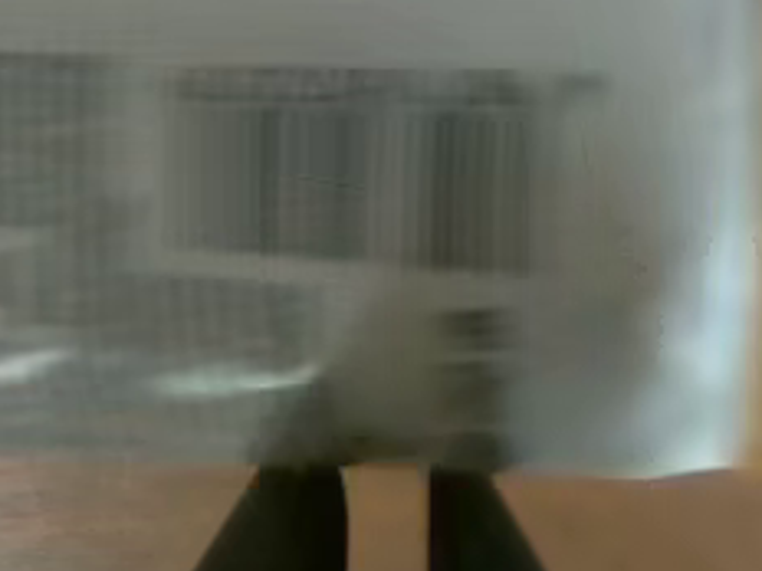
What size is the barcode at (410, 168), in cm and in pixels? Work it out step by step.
Physical size ≈ 2.8 cm
Edges: (173, 157), (540, 175)
Size in pixels = √((540 - 173)² + (175 - 157)²) = 367 px
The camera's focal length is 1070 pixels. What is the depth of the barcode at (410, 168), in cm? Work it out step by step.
Depth = focal length · physical size / size in pixels = 1070 · 2.8 / 367 = 8.2 cm
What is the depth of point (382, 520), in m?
0.137
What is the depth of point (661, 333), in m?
0.082
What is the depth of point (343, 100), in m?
0.080
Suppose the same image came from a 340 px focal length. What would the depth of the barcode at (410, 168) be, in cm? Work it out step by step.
Depth = focal length · physical size / size in pixels = 340 · 2.8 / 367 = 2.6 cm
